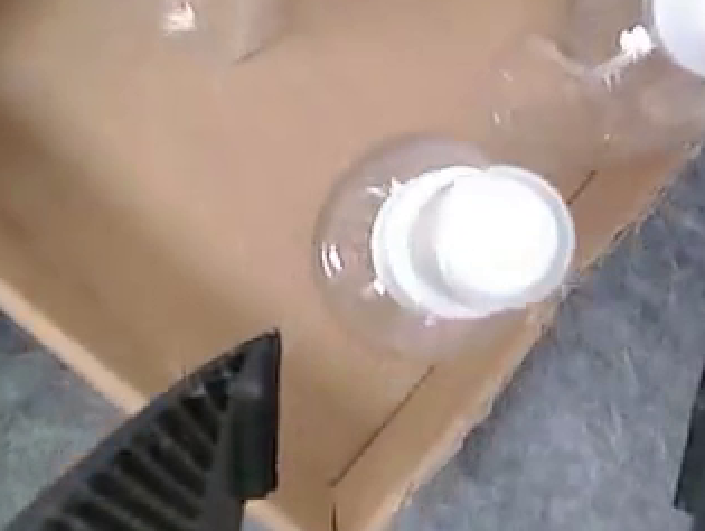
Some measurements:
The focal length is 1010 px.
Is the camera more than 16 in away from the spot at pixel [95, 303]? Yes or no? no
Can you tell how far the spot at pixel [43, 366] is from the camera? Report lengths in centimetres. around 25.9 cm
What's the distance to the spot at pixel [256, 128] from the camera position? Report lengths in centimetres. around 27.1 cm
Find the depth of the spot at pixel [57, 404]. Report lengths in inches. around 10.2 in
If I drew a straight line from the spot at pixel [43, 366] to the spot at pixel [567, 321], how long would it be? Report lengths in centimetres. around 13.4 cm
